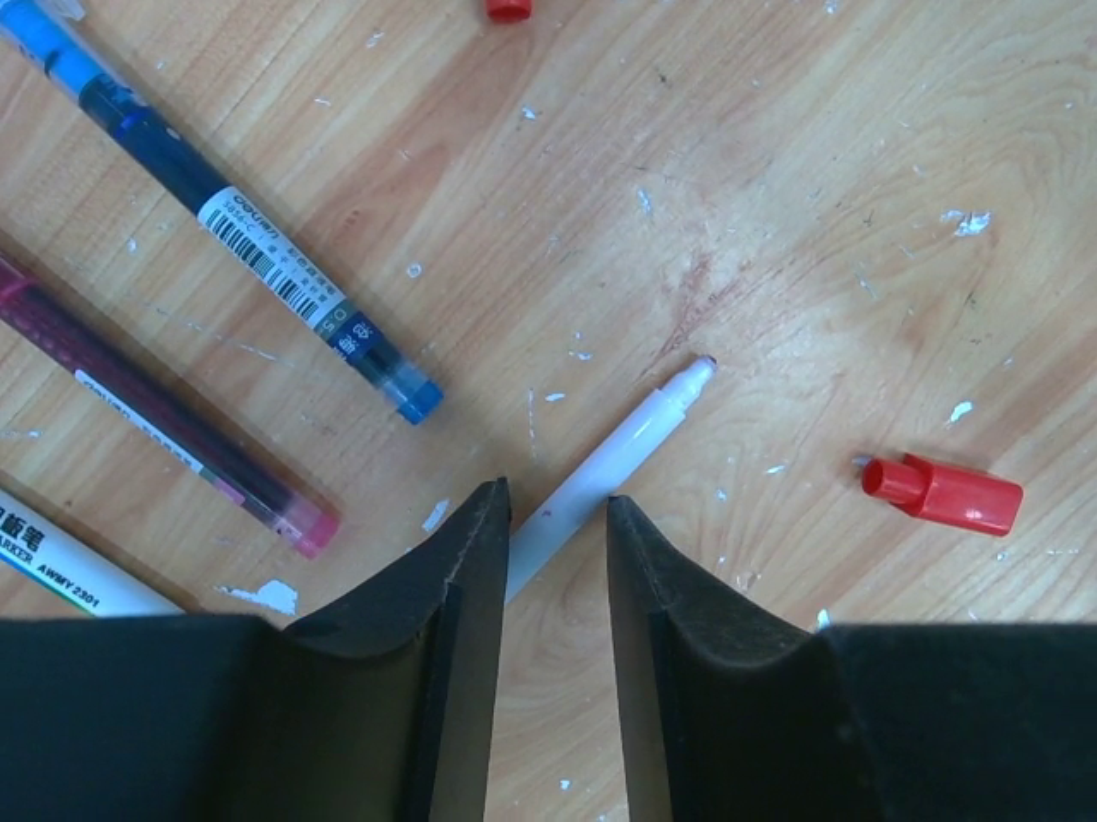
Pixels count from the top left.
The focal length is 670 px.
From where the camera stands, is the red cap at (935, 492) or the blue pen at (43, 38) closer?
blue pen

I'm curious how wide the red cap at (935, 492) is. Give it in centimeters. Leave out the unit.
1.3

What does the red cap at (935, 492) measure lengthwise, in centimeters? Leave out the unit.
3.5

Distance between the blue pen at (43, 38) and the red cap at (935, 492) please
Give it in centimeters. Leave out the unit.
19.6

